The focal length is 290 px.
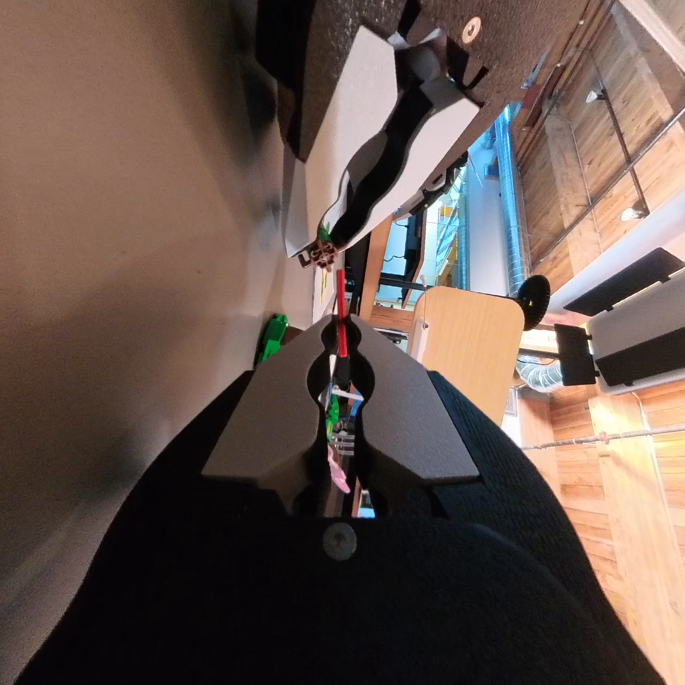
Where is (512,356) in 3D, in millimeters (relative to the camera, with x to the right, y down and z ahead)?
(341, 28, 578)

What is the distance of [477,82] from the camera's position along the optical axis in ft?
0.352

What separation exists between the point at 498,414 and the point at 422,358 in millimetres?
215

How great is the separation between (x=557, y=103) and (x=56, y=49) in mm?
7192

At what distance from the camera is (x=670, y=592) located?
212.1 centimetres

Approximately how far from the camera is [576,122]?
4333 mm

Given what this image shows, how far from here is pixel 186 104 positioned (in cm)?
8.0

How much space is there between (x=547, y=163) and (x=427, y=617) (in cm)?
680.6

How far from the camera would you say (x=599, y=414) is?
2711 mm

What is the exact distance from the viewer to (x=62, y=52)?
0.162ft

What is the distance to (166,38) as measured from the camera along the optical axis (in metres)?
0.070

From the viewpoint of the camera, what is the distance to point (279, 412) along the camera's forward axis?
8.1 cm

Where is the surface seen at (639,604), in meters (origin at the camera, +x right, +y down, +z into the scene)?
(2.223, 1.964, 2.153)

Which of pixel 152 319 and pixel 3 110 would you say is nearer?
pixel 3 110

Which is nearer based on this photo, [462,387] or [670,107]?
[462,387]

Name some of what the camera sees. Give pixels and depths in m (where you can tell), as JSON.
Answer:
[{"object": "brown cap", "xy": [324, 255], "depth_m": 0.160}, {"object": "thin red axle", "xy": [340, 311]}]

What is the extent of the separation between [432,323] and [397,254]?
248.8 centimetres

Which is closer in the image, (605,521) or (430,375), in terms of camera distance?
(430,375)
